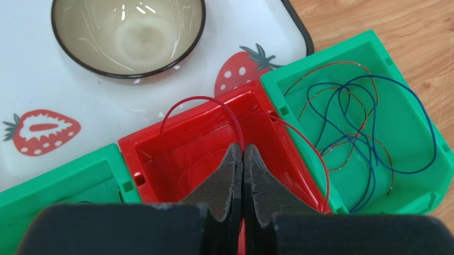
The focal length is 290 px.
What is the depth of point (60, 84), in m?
0.295
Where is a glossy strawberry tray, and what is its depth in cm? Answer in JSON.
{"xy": [87, 97], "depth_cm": 29.5}
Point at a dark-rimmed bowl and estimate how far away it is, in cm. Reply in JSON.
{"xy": [128, 13], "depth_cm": 29.9}
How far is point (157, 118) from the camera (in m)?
0.299
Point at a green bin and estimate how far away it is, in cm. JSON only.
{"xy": [400, 131], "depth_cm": 27.8}
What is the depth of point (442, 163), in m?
0.250
